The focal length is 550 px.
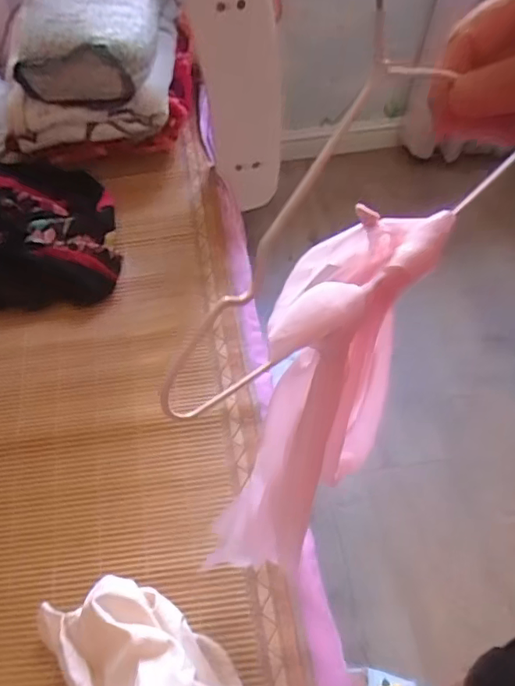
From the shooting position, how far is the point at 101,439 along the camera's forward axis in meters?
0.784

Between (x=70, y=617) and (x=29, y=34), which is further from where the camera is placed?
(x=29, y=34)

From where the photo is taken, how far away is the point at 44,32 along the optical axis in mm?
1027

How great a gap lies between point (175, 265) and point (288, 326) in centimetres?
72.2

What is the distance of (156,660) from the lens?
0.518 m

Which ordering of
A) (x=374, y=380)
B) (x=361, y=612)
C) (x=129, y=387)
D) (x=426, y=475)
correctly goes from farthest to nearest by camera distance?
(x=426, y=475), (x=361, y=612), (x=129, y=387), (x=374, y=380)

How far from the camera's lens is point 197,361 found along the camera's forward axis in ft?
2.806

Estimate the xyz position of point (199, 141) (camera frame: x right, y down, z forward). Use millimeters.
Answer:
(-131, -387, 1229)

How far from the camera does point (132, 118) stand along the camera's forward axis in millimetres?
1086

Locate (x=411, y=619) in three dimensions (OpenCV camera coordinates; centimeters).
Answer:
(30.4, 55.0, 103.7)

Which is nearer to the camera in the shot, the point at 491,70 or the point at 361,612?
the point at 491,70

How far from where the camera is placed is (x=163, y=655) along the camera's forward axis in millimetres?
523

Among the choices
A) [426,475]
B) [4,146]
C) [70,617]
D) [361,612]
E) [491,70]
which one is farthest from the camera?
[426,475]

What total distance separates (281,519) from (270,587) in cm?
18.3

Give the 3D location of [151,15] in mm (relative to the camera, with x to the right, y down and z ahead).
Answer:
(-202, -558, 1116)

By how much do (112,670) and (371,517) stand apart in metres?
0.783

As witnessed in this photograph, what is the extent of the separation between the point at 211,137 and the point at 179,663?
97.7 centimetres

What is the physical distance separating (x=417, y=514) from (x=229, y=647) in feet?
2.420

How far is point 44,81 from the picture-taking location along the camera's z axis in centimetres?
103.4

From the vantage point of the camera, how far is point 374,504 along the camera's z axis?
1199mm

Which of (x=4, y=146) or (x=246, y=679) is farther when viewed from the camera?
(x=4, y=146)

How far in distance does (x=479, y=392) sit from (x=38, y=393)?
107.2 centimetres

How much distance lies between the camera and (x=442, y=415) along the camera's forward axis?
1397 millimetres
